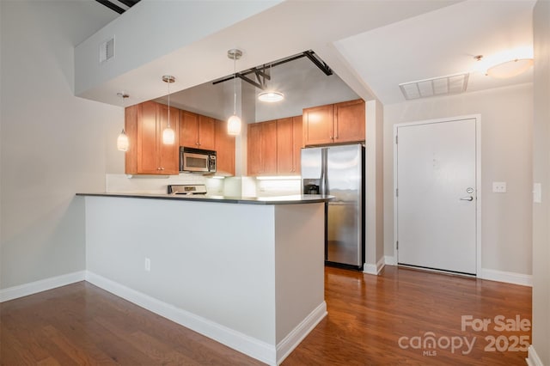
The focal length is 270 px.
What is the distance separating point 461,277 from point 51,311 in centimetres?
458

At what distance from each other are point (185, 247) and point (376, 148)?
2.75m

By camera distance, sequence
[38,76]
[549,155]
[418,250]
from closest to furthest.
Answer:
[549,155] → [38,76] → [418,250]

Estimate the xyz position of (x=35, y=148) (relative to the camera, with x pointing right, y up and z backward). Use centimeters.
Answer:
(-263, 38, -292)

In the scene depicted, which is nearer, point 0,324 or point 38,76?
point 0,324

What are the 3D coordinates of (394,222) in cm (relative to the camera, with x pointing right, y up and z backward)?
(175, -59, -392)

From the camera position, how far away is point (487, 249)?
3.34 m

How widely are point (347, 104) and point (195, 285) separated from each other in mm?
3084

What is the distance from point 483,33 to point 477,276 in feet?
9.31

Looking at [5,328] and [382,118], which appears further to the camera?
[382,118]

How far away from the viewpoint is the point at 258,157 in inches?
197

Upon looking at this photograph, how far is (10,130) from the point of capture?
2.75 metres

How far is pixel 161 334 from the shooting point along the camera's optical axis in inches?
82.4

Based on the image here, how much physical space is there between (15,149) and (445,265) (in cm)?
529

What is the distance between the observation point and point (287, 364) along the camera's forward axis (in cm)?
176

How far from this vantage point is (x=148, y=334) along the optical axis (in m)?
2.09

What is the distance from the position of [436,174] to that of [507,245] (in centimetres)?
115

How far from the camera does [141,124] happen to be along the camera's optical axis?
362cm

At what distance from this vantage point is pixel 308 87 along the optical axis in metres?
4.55

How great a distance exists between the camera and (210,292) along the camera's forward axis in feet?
6.84

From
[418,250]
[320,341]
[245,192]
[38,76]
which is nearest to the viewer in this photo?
[320,341]

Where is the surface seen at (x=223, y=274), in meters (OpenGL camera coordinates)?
(-0.39, -0.70, -2.02)

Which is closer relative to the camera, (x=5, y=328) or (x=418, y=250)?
(x=5, y=328)
